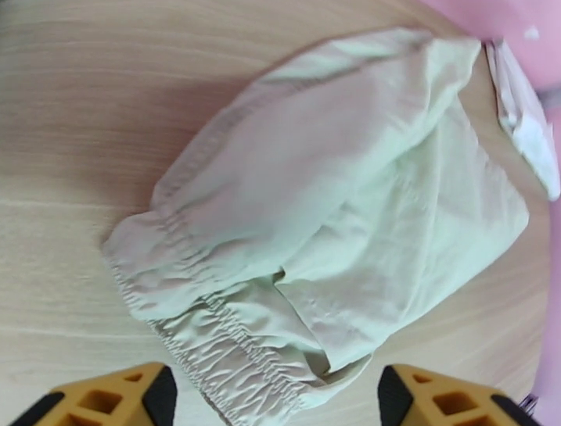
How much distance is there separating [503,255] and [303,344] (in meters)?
0.371

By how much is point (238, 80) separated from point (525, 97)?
1.688ft

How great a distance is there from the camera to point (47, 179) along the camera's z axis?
0.183 m

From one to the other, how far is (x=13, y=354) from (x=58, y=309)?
0.060 meters

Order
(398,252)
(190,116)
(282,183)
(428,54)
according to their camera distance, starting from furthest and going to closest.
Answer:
(428,54), (398,252), (190,116), (282,183)

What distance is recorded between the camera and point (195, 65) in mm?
234

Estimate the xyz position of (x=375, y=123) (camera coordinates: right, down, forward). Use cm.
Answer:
(6.7, -6.3, 22.0)

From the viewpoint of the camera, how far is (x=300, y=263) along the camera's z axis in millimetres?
219

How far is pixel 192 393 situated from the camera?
0.210 metres

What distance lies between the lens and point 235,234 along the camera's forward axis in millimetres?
186

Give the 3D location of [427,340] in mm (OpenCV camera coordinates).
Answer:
(160, 137, 310)

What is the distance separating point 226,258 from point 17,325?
6.56 inches

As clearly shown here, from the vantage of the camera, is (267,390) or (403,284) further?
(403,284)

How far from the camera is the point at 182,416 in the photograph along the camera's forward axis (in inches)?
8.04

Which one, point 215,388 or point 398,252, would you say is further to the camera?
point 398,252

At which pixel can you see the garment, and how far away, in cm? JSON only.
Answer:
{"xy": [324, 212], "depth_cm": 20.0}

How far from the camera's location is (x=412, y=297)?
9.75 inches

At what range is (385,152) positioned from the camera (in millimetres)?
220
